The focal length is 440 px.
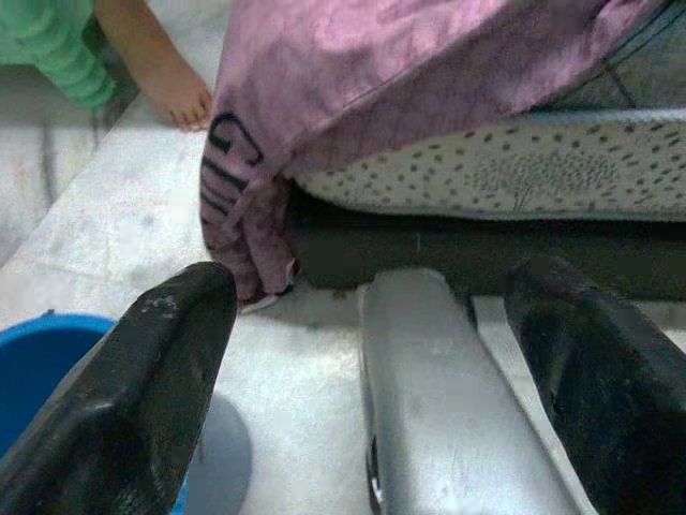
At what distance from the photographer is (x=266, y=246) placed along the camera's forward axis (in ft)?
1.627

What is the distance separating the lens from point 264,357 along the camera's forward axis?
0.605m

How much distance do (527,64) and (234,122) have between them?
17.7cm

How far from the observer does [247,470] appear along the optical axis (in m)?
0.534

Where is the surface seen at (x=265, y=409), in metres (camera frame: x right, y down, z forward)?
(-0.104, 0.200, 0.571)

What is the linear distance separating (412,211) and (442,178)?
0.225 ft

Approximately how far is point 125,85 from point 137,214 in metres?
0.293

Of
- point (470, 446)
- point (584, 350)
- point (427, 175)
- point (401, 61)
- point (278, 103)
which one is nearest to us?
point (584, 350)

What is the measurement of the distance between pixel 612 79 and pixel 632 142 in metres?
0.062

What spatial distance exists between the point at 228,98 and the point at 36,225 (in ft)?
2.088

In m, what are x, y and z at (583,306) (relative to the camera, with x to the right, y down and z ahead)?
(0.040, 0.008, 0.073)

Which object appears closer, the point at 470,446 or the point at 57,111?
the point at 470,446

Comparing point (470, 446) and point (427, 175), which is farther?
point (427, 175)

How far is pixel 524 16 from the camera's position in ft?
0.620

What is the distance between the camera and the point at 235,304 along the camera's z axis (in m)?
0.106

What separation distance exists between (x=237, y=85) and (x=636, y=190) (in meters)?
0.322

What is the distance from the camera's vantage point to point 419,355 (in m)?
0.191

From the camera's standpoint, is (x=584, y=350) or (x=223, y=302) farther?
(x=223, y=302)

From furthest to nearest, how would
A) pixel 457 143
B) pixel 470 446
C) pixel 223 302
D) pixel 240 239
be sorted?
1. pixel 240 239
2. pixel 457 143
3. pixel 470 446
4. pixel 223 302

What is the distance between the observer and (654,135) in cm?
29.4

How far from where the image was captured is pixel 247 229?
0.449m

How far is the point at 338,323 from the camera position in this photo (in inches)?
23.97

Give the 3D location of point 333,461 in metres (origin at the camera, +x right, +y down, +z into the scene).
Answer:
(-0.014, 0.253, 0.538)
